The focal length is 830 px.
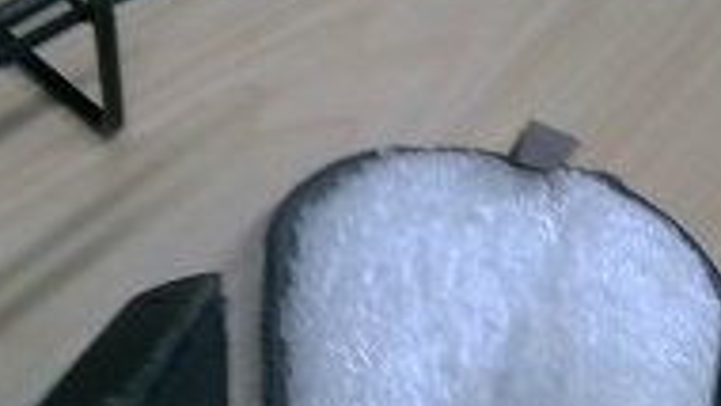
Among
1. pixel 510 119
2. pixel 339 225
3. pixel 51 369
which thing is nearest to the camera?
pixel 51 369

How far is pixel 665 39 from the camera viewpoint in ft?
0.746

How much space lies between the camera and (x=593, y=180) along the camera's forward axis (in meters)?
0.188

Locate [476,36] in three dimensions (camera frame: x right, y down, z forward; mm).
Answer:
(30, -43, 215)

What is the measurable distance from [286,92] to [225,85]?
14 mm

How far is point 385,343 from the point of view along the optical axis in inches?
6.17

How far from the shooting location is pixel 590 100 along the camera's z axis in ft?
0.686

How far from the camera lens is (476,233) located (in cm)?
17.3

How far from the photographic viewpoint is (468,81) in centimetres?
20.6

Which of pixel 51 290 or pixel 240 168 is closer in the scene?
pixel 51 290

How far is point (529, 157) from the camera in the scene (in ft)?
0.611

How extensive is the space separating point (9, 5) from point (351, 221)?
2.90 inches

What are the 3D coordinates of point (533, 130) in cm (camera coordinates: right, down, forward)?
(3.9, -1.6, 18.7)

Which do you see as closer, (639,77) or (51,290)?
(51,290)

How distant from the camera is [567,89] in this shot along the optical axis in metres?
0.210

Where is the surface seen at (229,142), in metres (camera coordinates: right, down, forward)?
(-0.028, -0.013, 0.184)

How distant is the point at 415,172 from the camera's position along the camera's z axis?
18.2cm

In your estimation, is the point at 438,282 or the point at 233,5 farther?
the point at 233,5

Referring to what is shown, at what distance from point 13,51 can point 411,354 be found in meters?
0.087

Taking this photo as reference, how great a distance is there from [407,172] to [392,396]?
2.07 inches

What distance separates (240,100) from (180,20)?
0.028m

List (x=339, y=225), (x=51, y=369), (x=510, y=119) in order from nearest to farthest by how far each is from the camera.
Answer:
1. (x=51, y=369)
2. (x=339, y=225)
3. (x=510, y=119)
